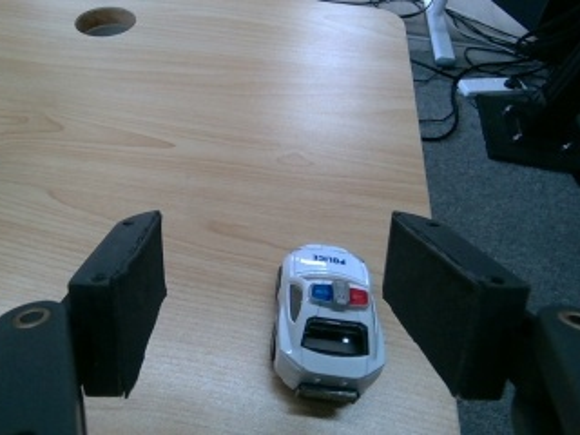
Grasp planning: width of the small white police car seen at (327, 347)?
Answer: Roughly 1.5 in.
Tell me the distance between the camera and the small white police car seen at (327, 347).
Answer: Roughly 5.6 in.
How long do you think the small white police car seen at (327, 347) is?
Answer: Roughly 2.5 in.
